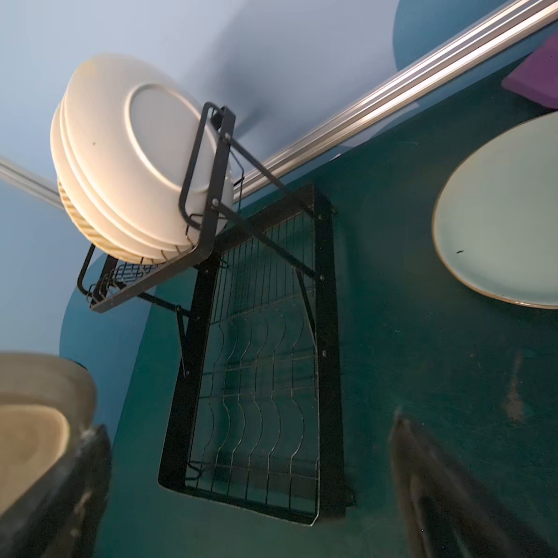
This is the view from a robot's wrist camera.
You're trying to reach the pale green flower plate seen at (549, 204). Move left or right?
right
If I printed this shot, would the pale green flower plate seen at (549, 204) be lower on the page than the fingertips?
no
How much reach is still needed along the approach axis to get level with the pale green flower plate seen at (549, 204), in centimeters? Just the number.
23.2
